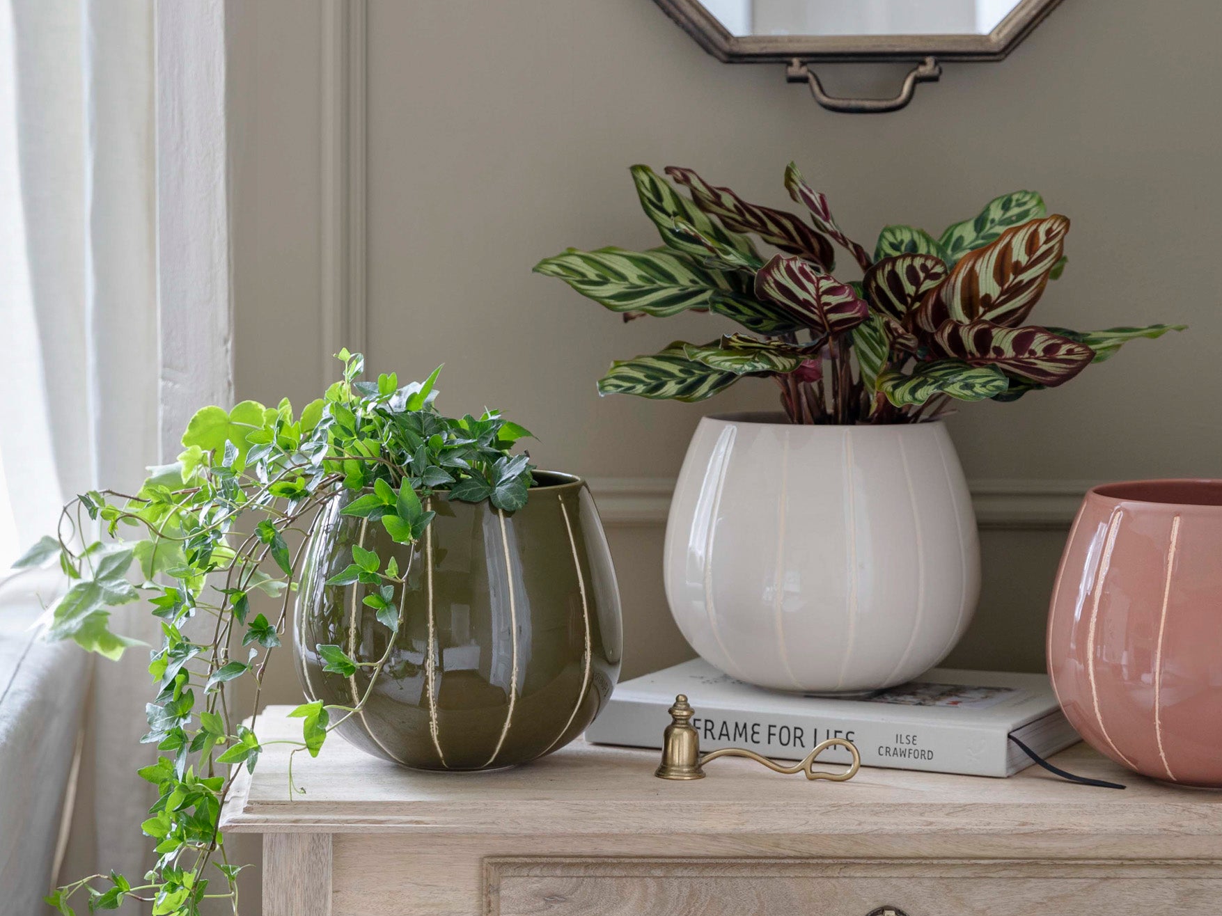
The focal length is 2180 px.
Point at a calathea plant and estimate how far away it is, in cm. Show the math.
Pixel: (837, 323)
Edge pixels: (541, 272), (1179, 328)
Size in the image = sqrt((1179 - 541)**2 + (328 - 272)**2) = 640 px
Physical size ~ 40.8 cm
Depth = focal length * physical size / size in the image = 2180 * 40.8 / 640 = 139.0 cm
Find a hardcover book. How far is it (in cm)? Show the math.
Pixel: (872, 718)
Edge pixels: (602, 713), (1077, 735)
Size in the image = sqrt((1077 - 602)**2 + (735 - 713)**2) = 476 px
Physical size ~ 29.7 cm
Depth = focal length * physical size / size in the image = 2180 * 29.7 / 476 = 136.0 cm
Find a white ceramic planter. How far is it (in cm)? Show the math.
Pixel: (820, 551)
Edge pixels: (666, 537), (977, 569)
Size in the image = sqrt((977 - 666)**2 + (569 - 537)**2) = 313 px
Physical size ~ 19.8 cm
Depth = focal length * physical size / size in the image = 2180 * 19.8 / 313 = 137.9 cm
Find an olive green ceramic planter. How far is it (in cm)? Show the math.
Pixel: (469, 631)
Edge pixels: (304, 682), (617, 588)
Size in the image = sqrt((617 - 304)**2 + (682 - 588)**2) = 327 px
Physical size ~ 19.1 cm
Depth = focal length * physical size / size in the image = 2180 * 19.1 / 327 = 127.3 cm
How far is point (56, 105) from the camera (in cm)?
154.8
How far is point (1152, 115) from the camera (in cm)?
156.2
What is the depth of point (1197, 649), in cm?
124.3
